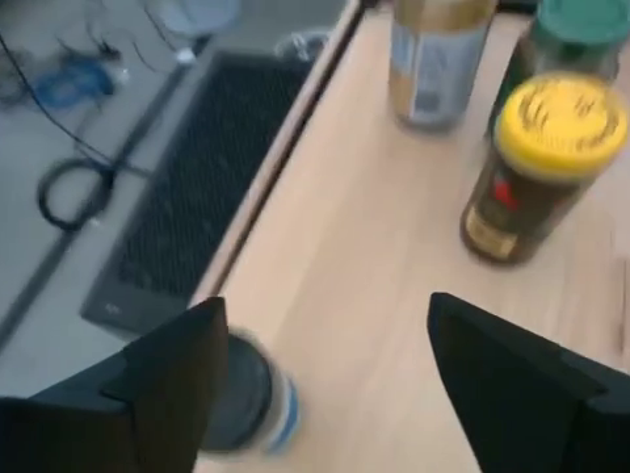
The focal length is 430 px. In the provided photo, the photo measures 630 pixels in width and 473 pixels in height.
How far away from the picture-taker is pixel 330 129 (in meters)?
0.330

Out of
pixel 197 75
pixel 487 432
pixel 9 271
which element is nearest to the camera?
pixel 487 432

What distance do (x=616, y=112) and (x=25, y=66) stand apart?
232.0cm

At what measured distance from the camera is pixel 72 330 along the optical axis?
1.265m

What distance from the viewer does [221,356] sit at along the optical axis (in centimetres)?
9.3

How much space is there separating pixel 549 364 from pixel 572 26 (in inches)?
7.98

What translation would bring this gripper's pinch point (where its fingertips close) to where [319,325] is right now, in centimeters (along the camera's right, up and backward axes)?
(-0.2, -3.4, -15.2)

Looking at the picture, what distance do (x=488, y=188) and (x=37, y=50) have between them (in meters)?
2.321

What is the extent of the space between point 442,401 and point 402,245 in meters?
0.097

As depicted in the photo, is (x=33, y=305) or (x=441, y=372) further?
(x=33, y=305)

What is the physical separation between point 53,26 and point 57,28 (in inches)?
1.18

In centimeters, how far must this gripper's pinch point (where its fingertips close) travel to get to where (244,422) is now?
6.5

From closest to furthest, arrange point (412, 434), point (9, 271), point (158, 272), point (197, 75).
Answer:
point (412, 434) < point (158, 272) < point (9, 271) < point (197, 75)

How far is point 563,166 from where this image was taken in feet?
0.584

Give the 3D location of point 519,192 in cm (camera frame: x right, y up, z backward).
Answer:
(9.4, 2.0, -20.1)

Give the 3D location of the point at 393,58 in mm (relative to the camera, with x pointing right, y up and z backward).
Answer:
(51, 117, -281)

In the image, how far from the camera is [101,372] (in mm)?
63

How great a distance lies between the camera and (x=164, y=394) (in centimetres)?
6.5

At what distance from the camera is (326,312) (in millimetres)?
266

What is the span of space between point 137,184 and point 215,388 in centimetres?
154.3

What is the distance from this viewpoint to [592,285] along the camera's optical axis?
1.321 feet

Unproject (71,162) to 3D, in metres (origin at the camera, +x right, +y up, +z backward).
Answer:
(-0.924, 0.281, -1.561)

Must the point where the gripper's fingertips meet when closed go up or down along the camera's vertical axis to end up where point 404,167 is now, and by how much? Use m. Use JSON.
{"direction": "up", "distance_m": 0.069}

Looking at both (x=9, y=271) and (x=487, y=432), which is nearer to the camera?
(x=487, y=432)

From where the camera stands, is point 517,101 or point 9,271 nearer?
point 517,101

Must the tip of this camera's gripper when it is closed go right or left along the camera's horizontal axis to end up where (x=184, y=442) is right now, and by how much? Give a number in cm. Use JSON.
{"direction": "left", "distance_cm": 2.8}

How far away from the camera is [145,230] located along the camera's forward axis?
2.279 feet
